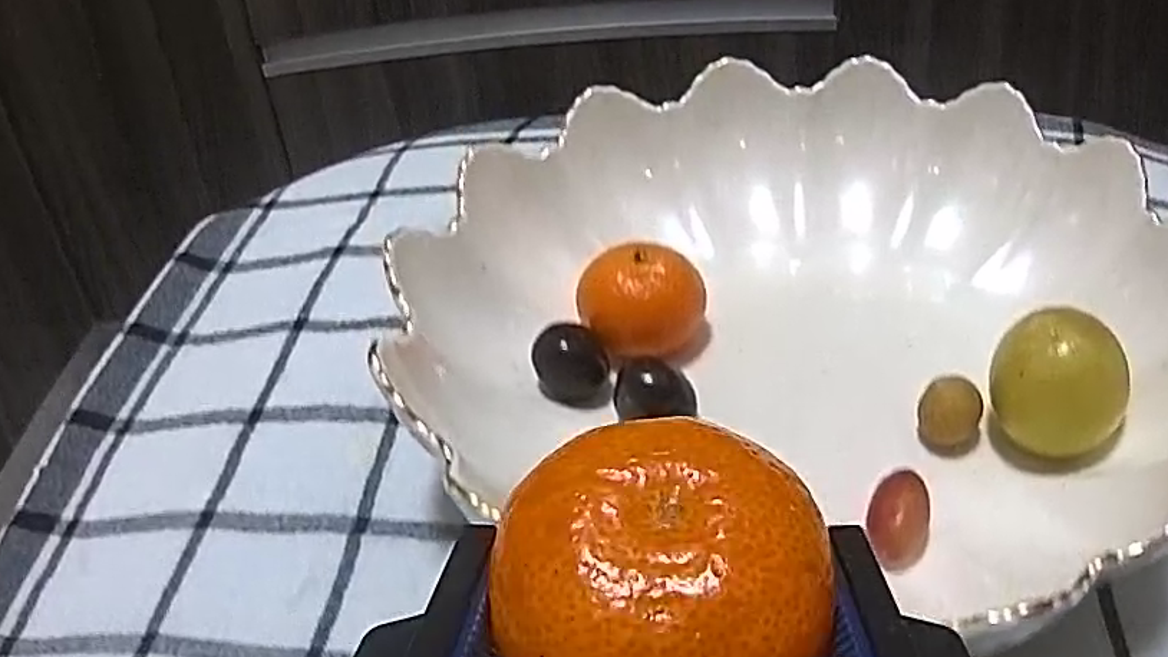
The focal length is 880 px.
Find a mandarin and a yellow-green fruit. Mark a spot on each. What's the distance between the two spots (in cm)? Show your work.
Mandarin: at (657, 574), depth ≈ 9.3 cm
Yellow-green fruit: at (1056, 373), depth ≈ 25.0 cm
Difference across the image ≈ 12.2 cm
Depth difference = 25.0 - 9.3 = 15.7 cm
Straight-line distance = √(difference across the image² + depth difference²) = √(12.2² + 15.7²) = 19.9 cm
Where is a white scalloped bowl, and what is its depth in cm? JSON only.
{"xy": [865, 231], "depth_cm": 36.9}
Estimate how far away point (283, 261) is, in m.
0.398
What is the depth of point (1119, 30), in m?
0.794
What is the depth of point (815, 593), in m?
0.098
